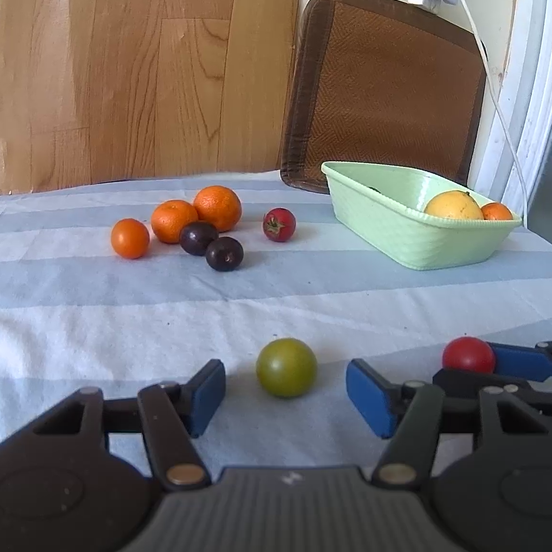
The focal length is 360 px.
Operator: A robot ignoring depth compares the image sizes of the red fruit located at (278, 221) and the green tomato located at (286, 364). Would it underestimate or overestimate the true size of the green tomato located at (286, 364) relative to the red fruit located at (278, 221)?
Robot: Overestimate
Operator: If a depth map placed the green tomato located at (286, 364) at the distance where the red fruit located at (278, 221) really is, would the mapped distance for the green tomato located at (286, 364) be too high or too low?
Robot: Too high
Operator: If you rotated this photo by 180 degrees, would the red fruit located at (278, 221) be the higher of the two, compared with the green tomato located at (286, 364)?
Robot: No
